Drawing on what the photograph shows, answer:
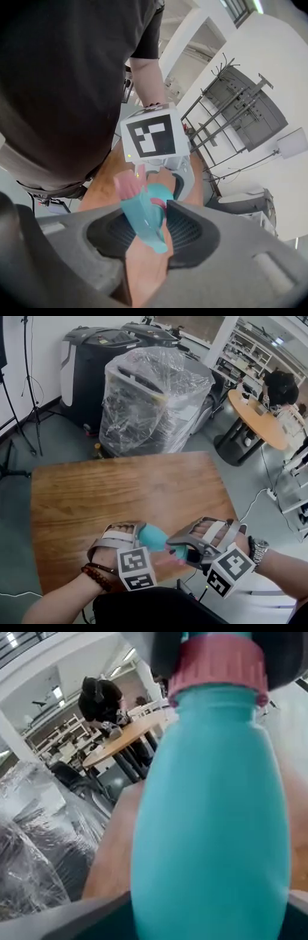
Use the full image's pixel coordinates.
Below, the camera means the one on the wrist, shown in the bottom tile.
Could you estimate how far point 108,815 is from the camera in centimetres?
145.6

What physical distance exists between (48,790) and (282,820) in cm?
71.5

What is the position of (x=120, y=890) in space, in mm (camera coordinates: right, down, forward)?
(-81, 219, 349)

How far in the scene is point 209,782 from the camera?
0.167 feet

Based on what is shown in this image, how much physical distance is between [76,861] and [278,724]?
8.034ft

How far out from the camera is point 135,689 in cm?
484.6

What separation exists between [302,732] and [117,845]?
6.970 feet

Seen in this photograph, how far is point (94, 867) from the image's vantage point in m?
0.461

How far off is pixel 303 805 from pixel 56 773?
155.4 cm

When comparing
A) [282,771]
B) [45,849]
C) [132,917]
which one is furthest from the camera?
[45,849]

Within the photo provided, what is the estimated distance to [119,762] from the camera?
1758 millimetres

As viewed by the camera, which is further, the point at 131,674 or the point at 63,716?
the point at 131,674

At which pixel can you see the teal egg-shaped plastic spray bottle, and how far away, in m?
[214,818], 0.049 m

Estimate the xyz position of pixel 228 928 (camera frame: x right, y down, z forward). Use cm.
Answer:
(2.1, 4.7, 4.2)

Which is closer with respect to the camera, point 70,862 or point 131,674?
point 70,862

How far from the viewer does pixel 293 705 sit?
2.044 metres

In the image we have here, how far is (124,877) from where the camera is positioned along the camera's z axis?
1.222 feet

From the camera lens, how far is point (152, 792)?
6.3 centimetres
